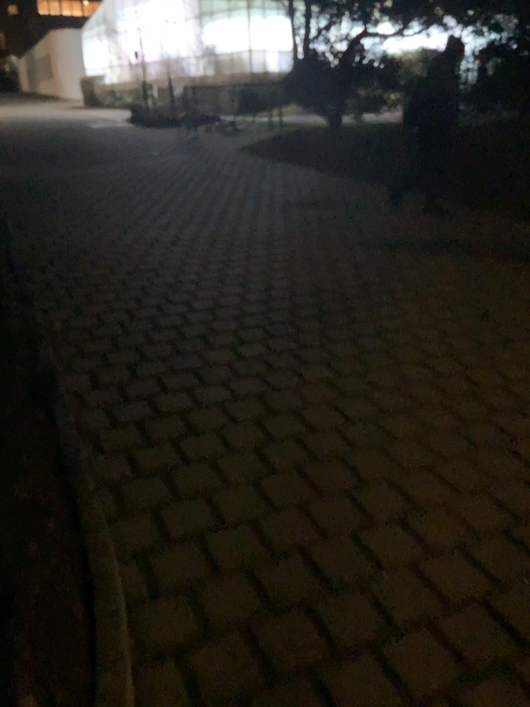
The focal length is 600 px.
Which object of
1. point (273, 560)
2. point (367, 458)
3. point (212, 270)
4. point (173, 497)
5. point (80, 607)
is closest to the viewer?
point (80, 607)

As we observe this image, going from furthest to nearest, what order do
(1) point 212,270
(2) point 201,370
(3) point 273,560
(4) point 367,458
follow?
(1) point 212,270
(2) point 201,370
(4) point 367,458
(3) point 273,560

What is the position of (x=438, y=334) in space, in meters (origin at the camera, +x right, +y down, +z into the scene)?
(1.08, -0.07, 3.69)

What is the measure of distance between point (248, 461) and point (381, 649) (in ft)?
3.14

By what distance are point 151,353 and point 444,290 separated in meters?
2.30

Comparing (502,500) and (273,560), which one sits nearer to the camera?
(273,560)

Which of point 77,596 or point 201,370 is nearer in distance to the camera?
point 77,596

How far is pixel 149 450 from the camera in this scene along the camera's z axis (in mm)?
2508

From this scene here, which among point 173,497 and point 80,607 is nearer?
point 80,607

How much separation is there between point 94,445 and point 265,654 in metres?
1.21

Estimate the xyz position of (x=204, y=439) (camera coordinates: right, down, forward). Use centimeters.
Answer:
(-26, 41, 260)

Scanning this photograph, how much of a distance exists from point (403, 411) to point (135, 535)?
55.3 inches

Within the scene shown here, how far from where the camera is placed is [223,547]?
6.57 feet

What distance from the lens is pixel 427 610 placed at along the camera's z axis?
179 centimetres

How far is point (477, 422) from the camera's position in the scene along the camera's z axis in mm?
2762

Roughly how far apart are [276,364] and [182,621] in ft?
5.61

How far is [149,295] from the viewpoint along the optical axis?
13.9 feet

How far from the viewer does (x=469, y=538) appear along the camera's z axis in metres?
2.08

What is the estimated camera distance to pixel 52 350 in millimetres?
3338

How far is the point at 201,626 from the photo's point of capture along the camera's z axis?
67.5 inches

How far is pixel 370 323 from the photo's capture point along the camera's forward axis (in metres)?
3.82

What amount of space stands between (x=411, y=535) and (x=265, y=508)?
52 cm

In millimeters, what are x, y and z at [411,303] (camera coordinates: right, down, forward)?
(1023, -291, 4160)
